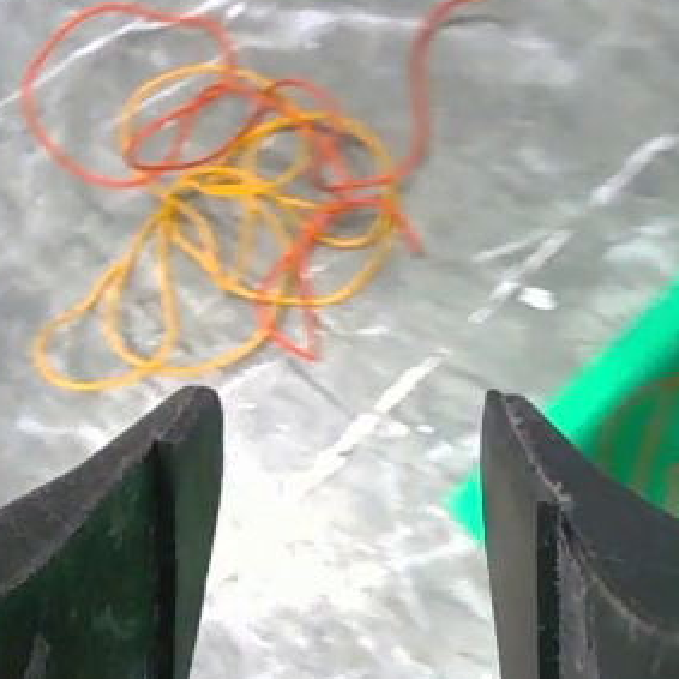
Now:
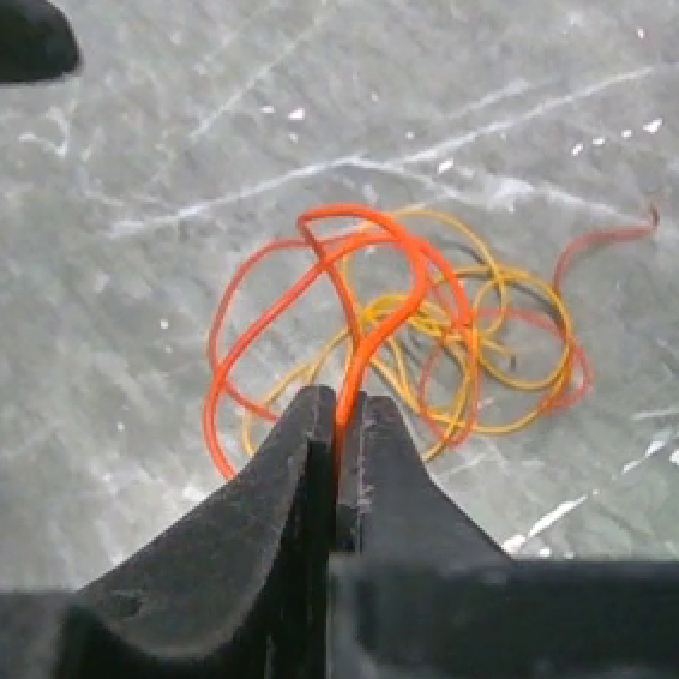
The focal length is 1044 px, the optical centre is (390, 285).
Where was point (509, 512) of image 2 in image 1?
[355, 389]
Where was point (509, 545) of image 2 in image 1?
[360, 426]
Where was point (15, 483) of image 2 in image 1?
out of view
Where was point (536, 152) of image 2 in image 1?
out of view
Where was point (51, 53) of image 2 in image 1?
moved
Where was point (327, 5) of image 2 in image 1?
out of view
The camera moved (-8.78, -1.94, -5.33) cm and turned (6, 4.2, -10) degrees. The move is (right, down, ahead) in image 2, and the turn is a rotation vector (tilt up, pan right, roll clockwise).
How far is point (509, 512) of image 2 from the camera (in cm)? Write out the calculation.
Match in image 1: (355, 389)
Lens distortion: small
With the camera's turn undone = (355, 389) rotated by (-6, -4.2, 10) degrees = (250, 487)
Parallax in x = 250 − 509 = -259 px
Pixels from centre = 250 − 390 = -140 px
Depth = (focal length × move right − pixels from centre × move ahead) / parallax = (1044 × (-8.78) − (-140) × (-5.33)) / (-259) = (-9166.32 − 746.2) / (-259) = -9912.52 / (-259) = 38.3 cm
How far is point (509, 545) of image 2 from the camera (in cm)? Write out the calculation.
Match in image 1: (360, 426)
Lens distortion: small
With the camera's turn undone = (360, 426) rotated by (-6, -4.2, 10) degrees = (248, 526)
Parallax in x = 248 − 509 = -261 px
Pixels from centre = 248 − 390 = -142 px
Depth = (focal length × move right − pixels from centre × move ahead) / parallax = (1044 × (-8.78) − (-142) × (-5.33)) / (-261) = (-9166.32 − 756.86) / (-261) = -9923.18 / (-261) = 38.0 cm
